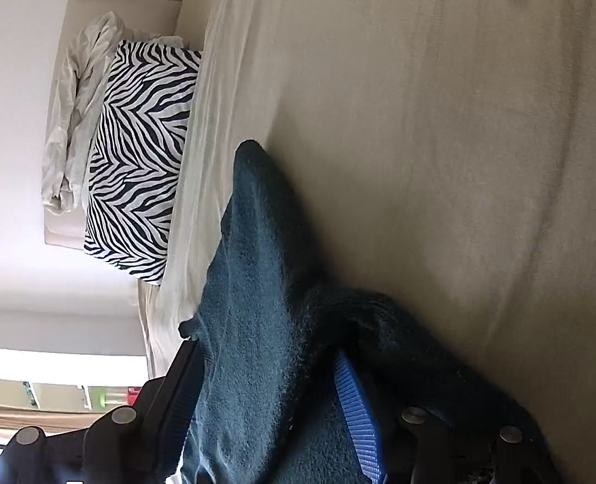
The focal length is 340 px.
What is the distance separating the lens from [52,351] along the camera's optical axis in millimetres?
1732

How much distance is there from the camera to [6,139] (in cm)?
133.0

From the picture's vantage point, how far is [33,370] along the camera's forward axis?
5.582 feet

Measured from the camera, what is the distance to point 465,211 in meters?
0.085

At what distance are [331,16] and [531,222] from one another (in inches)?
5.59

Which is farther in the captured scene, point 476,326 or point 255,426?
point 255,426

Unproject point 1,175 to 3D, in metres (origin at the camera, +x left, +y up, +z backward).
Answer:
(1.698, 0.429, -1.410)

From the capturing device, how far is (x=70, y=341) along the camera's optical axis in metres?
1.861

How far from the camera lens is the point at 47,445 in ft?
0.177

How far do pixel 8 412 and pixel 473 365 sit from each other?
120.62 inches

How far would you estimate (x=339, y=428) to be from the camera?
0.124m

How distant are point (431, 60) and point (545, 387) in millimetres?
98

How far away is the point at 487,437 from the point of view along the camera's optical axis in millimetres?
66

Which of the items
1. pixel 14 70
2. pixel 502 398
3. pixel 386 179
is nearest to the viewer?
pixel 502 398

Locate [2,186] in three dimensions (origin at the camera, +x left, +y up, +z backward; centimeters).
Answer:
(171.9, 36.8, -144.0)

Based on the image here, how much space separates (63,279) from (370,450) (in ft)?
8.008

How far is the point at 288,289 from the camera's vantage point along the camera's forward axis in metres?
0.141

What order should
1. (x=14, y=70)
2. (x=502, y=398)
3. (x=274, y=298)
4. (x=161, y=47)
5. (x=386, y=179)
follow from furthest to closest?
(x=14, y=70), (x=161, y=47), (x=274, y=298), (x=386, y=179), (x=502, y=398)

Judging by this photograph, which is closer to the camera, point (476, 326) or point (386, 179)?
point (476, 326)

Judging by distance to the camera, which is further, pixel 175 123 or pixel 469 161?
pixel 175 123

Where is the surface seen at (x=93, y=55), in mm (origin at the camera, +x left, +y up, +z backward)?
(494, 483, -655)

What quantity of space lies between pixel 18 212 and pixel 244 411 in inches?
84.82

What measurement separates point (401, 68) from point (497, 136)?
0.049m
